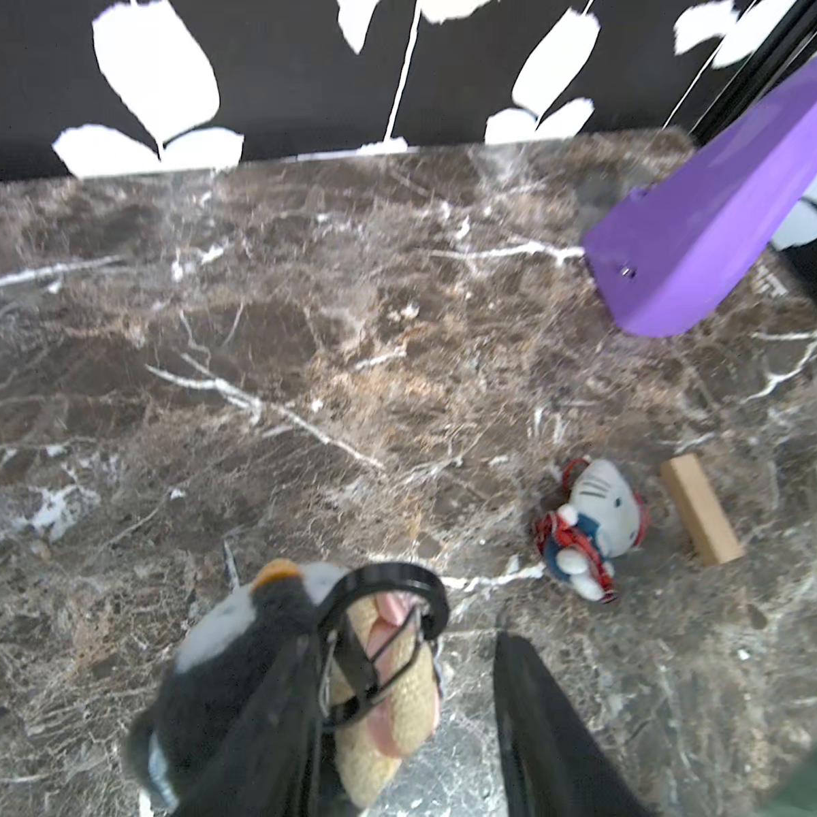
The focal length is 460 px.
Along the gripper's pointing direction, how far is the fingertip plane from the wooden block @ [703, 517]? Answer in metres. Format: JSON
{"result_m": 0.202}

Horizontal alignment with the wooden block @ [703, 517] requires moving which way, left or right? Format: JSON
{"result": "right"}

